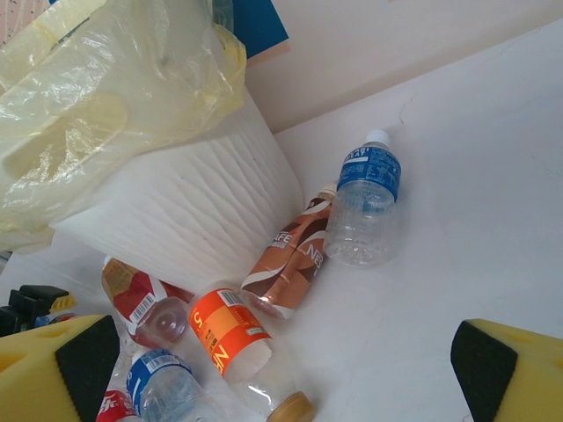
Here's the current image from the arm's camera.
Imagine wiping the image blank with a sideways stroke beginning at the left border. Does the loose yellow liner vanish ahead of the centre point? Yes.
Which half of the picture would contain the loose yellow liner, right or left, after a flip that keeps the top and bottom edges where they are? Right.
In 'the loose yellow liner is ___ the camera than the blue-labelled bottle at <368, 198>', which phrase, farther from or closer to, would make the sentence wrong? Farther from.
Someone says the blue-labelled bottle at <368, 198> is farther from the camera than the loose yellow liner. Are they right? Yes.
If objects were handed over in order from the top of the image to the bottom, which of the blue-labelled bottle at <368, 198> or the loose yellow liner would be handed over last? The blue-labelled bottle.
